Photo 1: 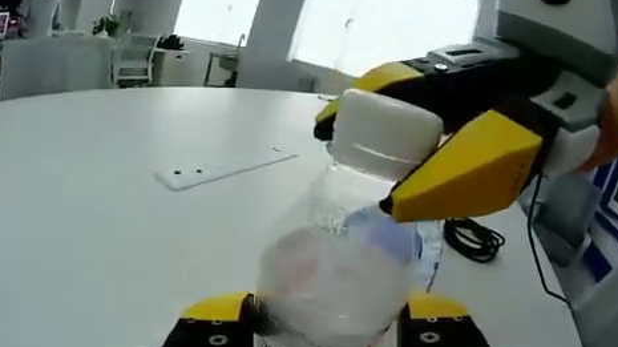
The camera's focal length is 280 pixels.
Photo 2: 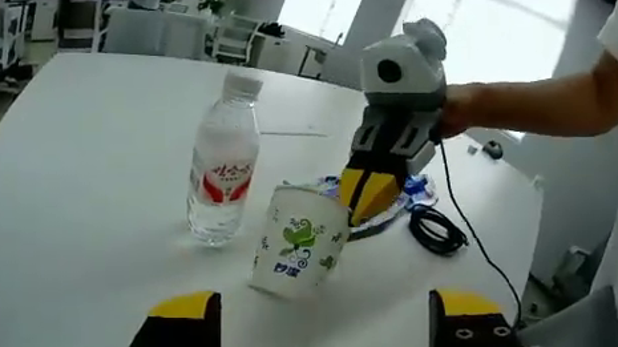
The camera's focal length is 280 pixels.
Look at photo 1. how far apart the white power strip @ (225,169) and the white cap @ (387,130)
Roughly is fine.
Approx. 370 millimeters
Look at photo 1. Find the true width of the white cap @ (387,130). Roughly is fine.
Approx. 27 millimeters
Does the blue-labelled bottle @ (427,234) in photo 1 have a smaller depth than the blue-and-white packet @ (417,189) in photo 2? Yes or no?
Yes
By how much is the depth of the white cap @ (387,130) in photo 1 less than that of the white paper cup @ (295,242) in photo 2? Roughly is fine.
118 millimeters
